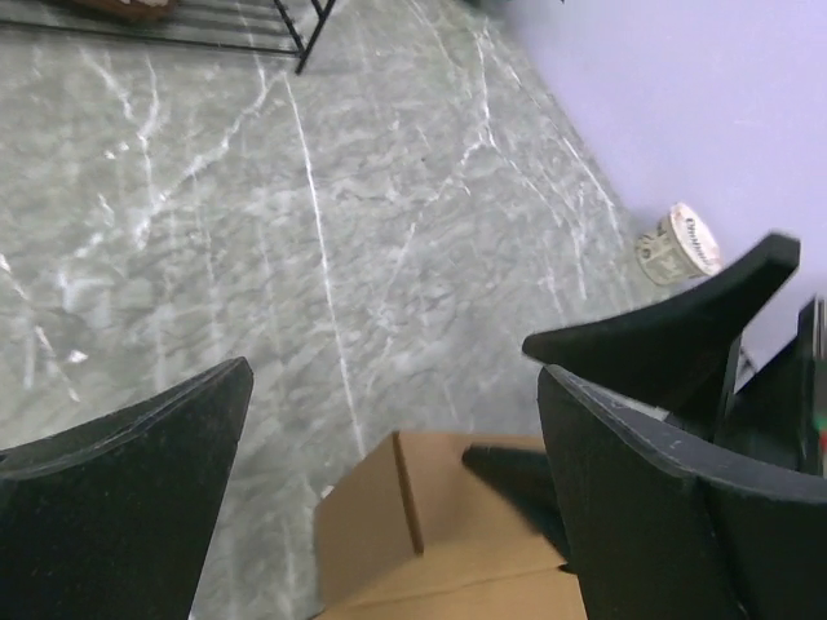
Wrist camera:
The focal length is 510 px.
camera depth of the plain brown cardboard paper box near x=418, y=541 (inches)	7.5
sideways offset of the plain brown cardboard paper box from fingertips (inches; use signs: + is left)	-0.3
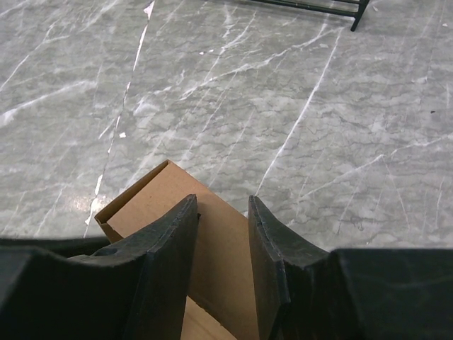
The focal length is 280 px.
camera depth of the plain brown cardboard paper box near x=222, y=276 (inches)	5.4
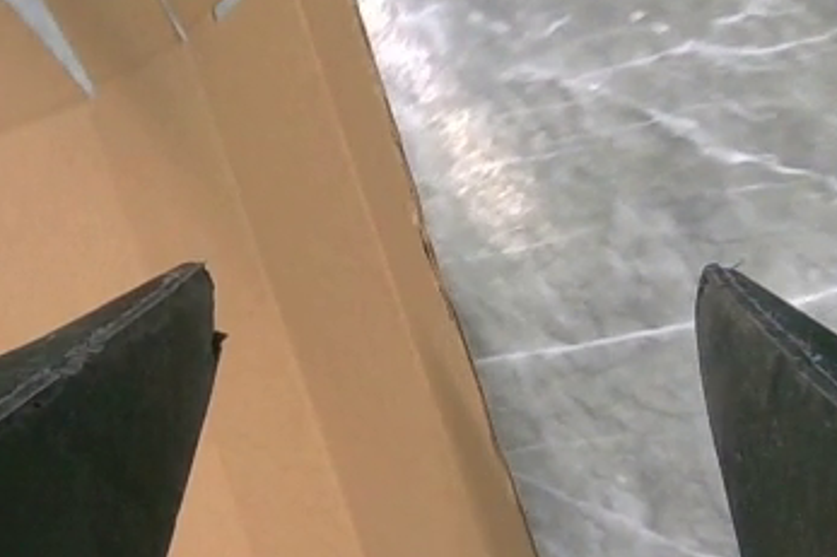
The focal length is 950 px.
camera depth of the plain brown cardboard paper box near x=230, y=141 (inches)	10.8
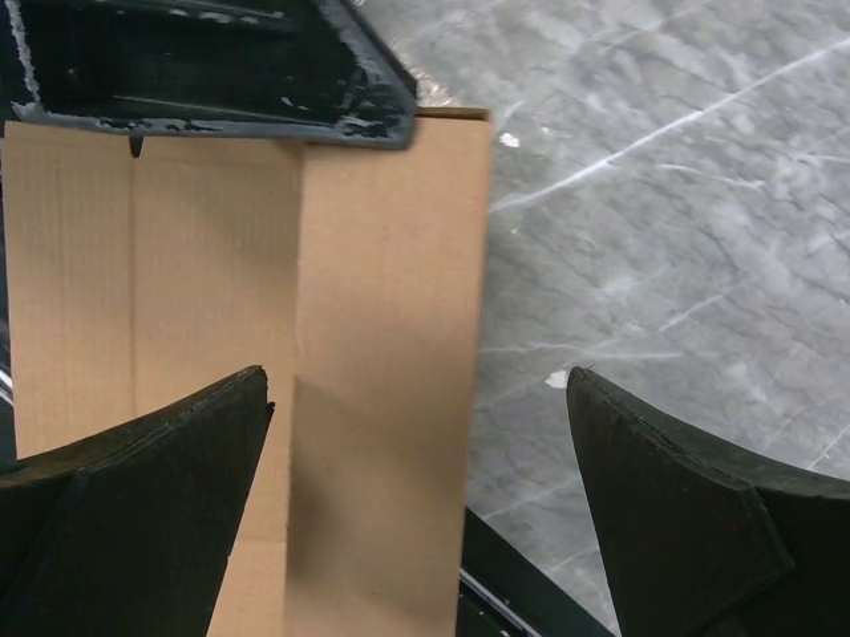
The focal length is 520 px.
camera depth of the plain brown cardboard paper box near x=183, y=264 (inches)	8.9
